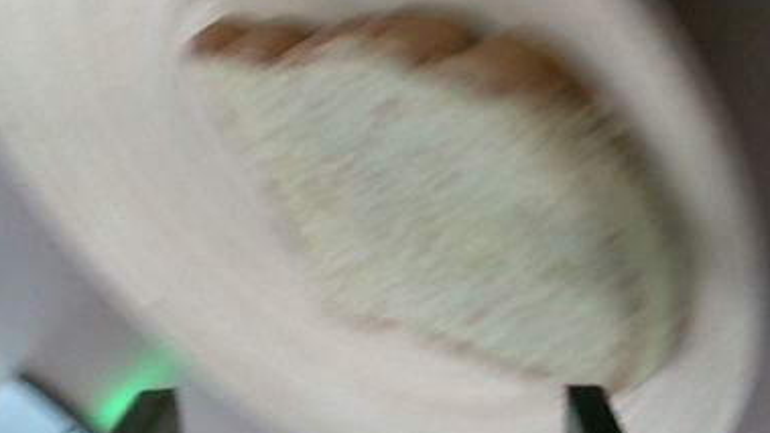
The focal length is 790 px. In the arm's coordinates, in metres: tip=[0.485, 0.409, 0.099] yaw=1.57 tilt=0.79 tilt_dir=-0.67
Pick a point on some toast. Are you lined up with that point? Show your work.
Toast: pixel (439, 204)
Spot straight below the gripper: (501, 228)
Gap right in the image ~ -0.019 m
Gap up in the image ~ -0.002 m
Image right, in the arm's axes = (cos(yaw), sin(yaw)) = (cos(1.57), sin(1.57)) = (0.001, 1.000)
Image up, in the arm's axes = (-sin(yaw), cos(yaw)) = (-1.000, 0.001)
Move = gap right * image right + gap up * image up = -0.019 * (0.001, 1.000) + (-0.002) * (-1.000, 0.001) = (0.002, -0.019) m
New position = tip + move = (0.485, 0.409) + (0.002, -0.019) = (0.487, 0.390) m
Distance to move = sqrt(0.002**2 + (-0.019)**2) = 0.019 m
Lined up (within 0.02 m)? 0.019 < 0.02, so yes
